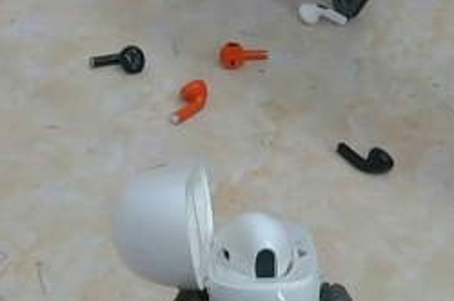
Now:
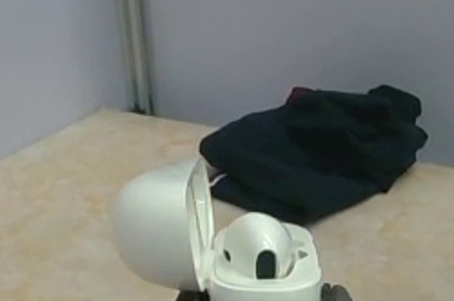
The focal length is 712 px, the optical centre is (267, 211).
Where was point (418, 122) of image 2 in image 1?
out of view
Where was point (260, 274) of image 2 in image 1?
moved
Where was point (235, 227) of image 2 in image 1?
moved
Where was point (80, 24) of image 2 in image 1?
out of view
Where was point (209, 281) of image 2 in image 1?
moved
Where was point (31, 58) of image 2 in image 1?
out of view
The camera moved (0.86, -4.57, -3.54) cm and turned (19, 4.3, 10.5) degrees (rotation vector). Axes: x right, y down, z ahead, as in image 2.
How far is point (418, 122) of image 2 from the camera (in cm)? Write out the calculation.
Match in image 1: out of view, so can't triangulate
Estimated depth ≈ 81.9 cm
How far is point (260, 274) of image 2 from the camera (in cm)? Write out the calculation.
Match in image 1: it moved, so can't triangulate
Estimated depth ≈ 12.3 cm
